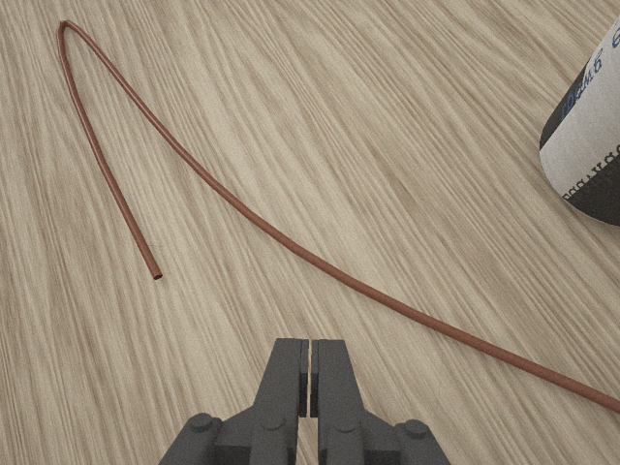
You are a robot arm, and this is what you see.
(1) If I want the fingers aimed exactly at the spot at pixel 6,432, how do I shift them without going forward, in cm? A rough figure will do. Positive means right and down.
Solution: [-14, 5]
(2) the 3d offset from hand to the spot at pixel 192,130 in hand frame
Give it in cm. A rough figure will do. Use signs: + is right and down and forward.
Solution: [-7, -9, 9]
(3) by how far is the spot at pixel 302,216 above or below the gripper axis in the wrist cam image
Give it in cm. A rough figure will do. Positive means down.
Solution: -4
